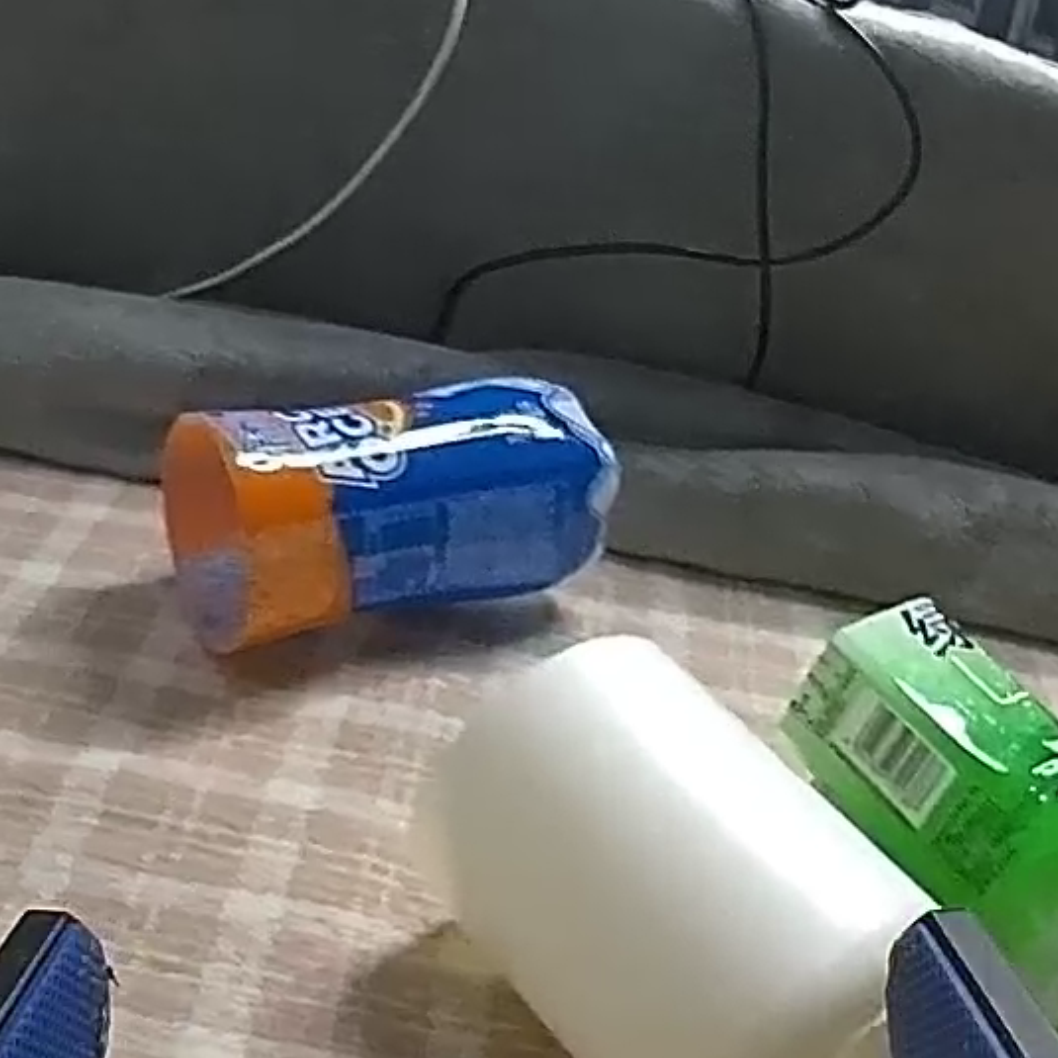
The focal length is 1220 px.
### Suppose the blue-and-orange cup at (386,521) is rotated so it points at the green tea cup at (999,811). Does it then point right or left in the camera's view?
Right

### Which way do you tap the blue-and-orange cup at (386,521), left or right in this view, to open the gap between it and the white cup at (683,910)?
Left

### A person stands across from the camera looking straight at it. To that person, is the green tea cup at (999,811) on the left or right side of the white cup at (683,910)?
Left

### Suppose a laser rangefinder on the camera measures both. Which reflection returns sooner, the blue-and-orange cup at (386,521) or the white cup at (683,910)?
The white cup

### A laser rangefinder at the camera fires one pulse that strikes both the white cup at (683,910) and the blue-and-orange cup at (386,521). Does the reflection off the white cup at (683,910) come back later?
No

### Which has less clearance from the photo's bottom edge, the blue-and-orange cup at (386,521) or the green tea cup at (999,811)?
The green tea cup

